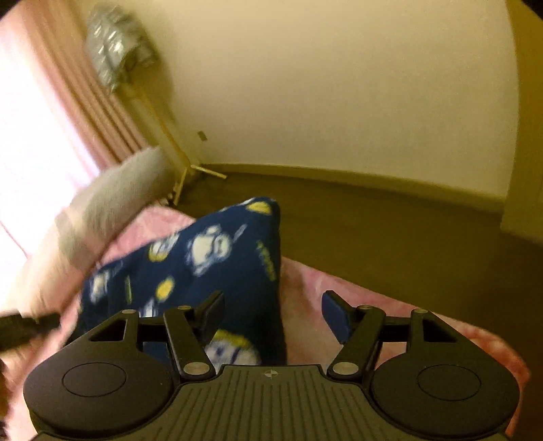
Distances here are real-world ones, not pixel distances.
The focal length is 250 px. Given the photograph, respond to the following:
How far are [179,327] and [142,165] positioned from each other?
2.224 ft

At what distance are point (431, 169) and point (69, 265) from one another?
129.1cm

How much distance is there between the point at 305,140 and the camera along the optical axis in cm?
119.5

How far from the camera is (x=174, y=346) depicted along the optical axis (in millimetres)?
67

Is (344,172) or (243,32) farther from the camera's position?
(344,172)

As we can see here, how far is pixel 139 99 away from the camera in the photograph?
146.1cm

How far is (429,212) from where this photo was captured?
0.885m

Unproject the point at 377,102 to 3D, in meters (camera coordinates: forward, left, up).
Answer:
(0.810, -0.419, 0.508)

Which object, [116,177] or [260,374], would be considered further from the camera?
[116,177]

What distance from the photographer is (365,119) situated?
0.903m

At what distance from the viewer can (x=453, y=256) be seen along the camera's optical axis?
0.714 meters

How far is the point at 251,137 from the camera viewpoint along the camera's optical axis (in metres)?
1.383

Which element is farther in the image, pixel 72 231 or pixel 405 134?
pixel 405 134

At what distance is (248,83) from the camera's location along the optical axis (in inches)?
41.89

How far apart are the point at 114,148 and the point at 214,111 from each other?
2.281 feet

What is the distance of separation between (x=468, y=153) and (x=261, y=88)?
37.37 inches

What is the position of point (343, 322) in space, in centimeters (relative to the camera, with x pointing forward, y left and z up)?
(9.1, -2.9, -3.3)
